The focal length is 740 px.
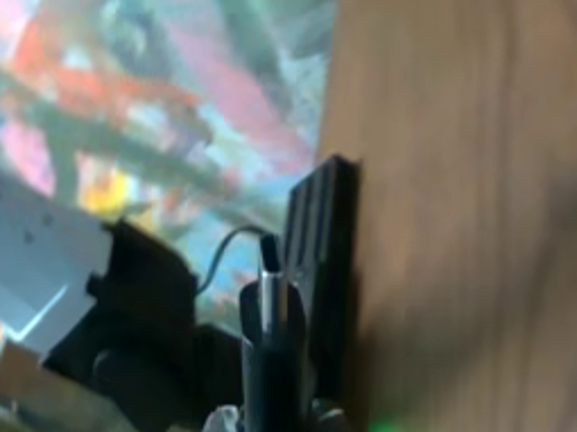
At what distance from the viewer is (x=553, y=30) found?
0.44 m

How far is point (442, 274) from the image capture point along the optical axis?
42.1 centimetres

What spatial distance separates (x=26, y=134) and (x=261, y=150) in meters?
0.39

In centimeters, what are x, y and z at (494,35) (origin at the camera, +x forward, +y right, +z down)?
(49.3, 13.7, -12.1)

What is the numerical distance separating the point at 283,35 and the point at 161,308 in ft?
2.08

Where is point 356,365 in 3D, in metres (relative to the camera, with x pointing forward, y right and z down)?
(0.448, 0.040, 0.090)

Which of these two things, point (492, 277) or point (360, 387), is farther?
point (360, 387)

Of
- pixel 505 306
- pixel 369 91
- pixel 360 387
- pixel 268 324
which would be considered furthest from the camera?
pixel 369 91

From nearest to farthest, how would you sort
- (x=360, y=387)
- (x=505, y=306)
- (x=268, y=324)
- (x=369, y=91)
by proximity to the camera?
1. (x=268, y=324)
2. (x=505, y=306)
3. (x=360, y=387)
4. (x=369, y=91)

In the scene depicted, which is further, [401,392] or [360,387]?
[360,387]

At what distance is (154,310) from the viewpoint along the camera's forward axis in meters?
0.39

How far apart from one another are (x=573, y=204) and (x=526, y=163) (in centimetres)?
5.1

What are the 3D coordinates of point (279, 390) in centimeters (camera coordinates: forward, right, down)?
(8.3, -0.1, 2.0)

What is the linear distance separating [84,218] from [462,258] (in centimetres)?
20.6

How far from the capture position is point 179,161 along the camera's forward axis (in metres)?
1.17

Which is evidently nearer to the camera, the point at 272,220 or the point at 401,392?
the point at 401,392

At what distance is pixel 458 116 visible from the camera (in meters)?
0.48

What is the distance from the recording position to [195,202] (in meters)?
1.25

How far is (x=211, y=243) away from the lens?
1.33m

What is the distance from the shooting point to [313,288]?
48.5 cm

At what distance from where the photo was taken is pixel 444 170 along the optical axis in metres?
0.47

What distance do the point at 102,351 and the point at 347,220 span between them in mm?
220

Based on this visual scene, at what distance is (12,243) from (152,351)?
3.66 inches
